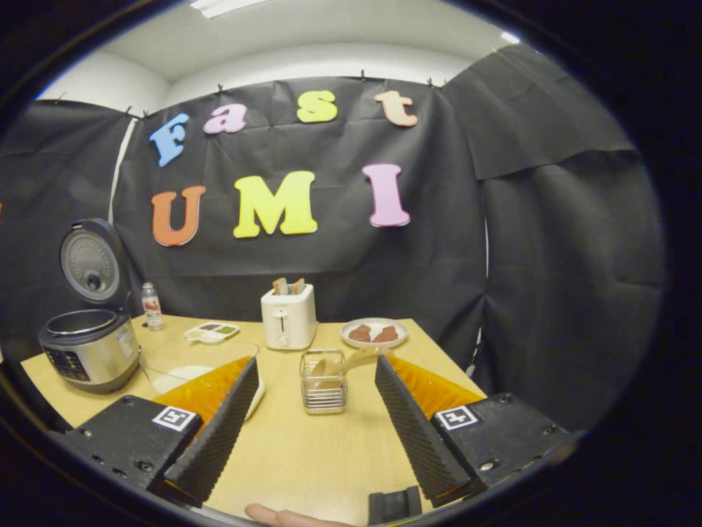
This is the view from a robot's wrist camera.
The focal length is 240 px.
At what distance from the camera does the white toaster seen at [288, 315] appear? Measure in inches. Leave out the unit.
23.2
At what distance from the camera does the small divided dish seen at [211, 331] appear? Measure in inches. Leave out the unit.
26.3
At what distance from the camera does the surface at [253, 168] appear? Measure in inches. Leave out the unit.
35.6
